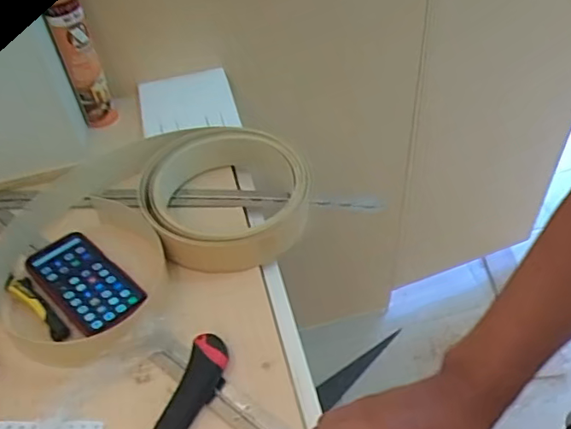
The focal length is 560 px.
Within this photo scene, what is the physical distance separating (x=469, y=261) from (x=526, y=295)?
1.200 metres

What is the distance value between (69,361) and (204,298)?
15.5 centimetres

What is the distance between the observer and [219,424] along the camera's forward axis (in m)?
0.538

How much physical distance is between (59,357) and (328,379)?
0.971 m

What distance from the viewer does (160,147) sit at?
0.784 meters

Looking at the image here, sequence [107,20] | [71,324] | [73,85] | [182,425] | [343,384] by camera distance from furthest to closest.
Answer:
[343,384] → [73,85] → [107,20] → [71,324] → [182,425]

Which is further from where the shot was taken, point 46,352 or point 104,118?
point 104,118

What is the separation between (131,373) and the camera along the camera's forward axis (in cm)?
58.1

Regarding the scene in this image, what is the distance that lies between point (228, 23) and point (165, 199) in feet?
0.852

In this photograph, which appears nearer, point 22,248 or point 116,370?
point 116,370

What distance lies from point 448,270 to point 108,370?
1.144 meters

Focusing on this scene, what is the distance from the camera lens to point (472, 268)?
1.575 meters

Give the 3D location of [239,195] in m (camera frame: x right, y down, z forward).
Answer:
(-0.063, -0.026, 0.756)

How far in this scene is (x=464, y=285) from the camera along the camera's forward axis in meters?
1.568

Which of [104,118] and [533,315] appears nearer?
[533,315]

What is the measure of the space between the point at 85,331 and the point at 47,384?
0.064 meters

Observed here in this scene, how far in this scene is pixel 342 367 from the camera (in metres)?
1.444

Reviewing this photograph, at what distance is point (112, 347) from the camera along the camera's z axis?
581 millimetres

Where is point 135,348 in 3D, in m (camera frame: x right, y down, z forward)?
(-0.159, 0.141, 0.588)

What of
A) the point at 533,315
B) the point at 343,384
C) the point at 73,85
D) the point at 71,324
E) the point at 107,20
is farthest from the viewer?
the point at 343,384

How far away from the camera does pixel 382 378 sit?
4.696 feet

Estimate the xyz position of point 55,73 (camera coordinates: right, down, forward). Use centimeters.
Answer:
(-30.2, -18.6, 73.2)

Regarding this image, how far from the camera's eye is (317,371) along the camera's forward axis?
1.431m
